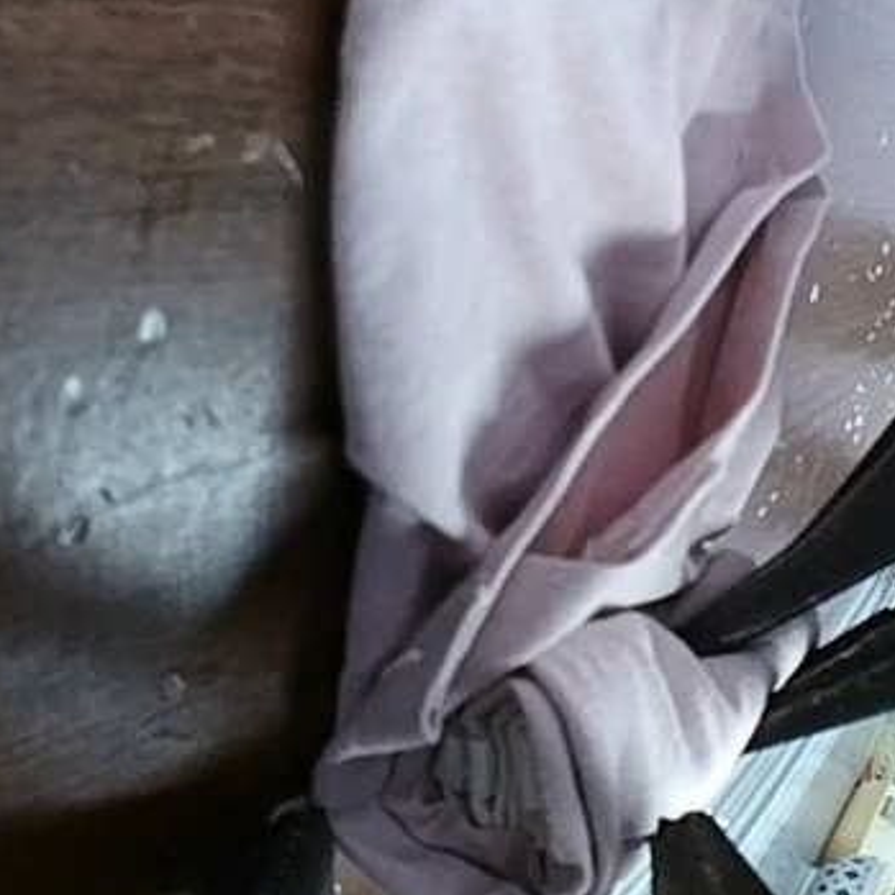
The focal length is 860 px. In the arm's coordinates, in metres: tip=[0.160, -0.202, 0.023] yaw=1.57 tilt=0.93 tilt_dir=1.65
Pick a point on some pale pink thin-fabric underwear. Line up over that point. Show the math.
Pale pink thin-fabric underwear: at (542, 232)
Spot straight below the gripper: (496, 850)
Offset right in the image ≈ 0.019 m
Offset up in the image ≈ 0.068 m
Image right, in the arm's axes = (cos(yaw), sin(yaw)) = (cos(1.57), sin(1.57)) = (0.001, 1.000)
Image up, in the arm's axes = (-sin(yaw), cos(yaw)) = (-1.000, 0.001)
Move = offset right × image right + offset up × image up = 0.019 × (0.001, 1.000) + 0.068 × (-1.000, 0.001) = (-0.068, 0.019) m
Goal = tip + move = (0.160, -0.202) + (-0.068, 0.019) = (0.092, -0.183) m
Distance to move = √((-0.068)² + 0.019²) = 0.071 m
Lined up to begin with (within 0.02 m)? 0.071 ≥ 0.02, so no
